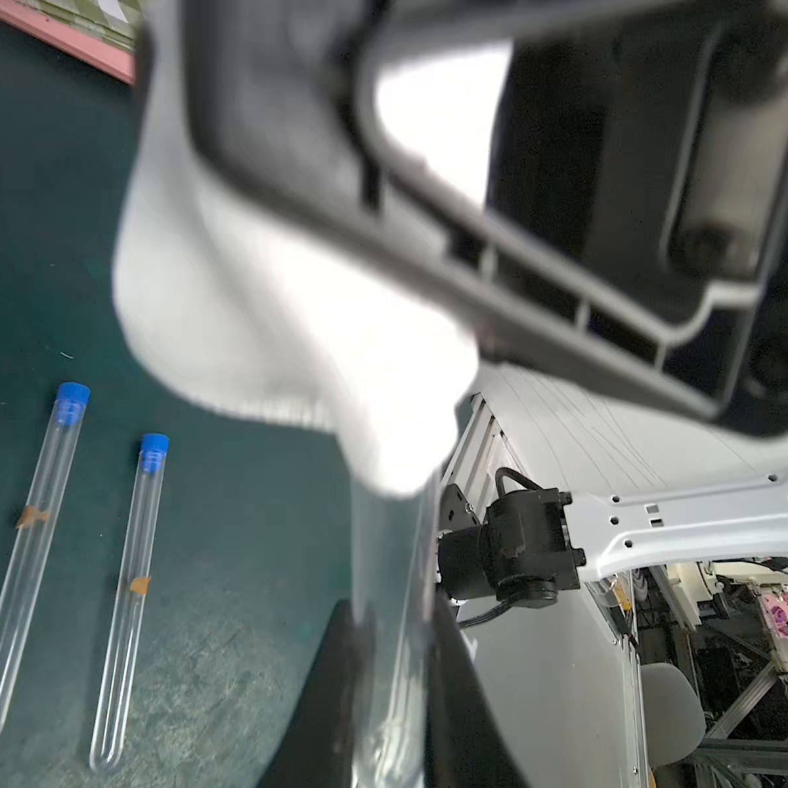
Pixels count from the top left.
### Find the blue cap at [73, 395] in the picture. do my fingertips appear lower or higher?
Lower.

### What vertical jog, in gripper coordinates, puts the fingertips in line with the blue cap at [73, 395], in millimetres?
Down 33 mm.

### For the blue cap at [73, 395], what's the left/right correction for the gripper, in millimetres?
Left 178 mm.

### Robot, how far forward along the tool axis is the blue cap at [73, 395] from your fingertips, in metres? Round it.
0.16 m.

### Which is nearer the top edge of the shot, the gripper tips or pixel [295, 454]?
Pixel [295, 454].

